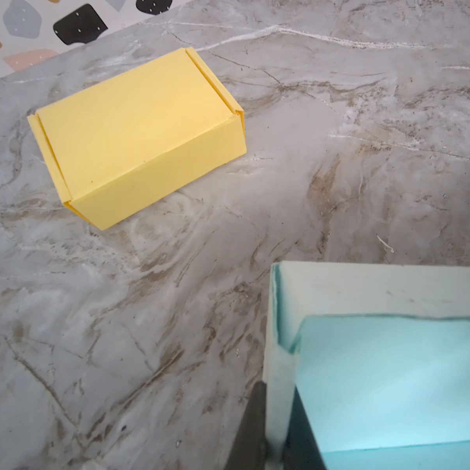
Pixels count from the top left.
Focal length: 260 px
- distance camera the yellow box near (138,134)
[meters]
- Roughly 0.215 meters.
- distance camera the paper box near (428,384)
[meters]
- Roughly 0.123 meters.
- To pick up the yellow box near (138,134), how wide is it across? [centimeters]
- Roughly 10.9 centimeters.
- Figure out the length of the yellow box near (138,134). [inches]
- Roughly 6.1 inches.
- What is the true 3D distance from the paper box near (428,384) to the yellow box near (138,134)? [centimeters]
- Roughly 25.0 centimeters.
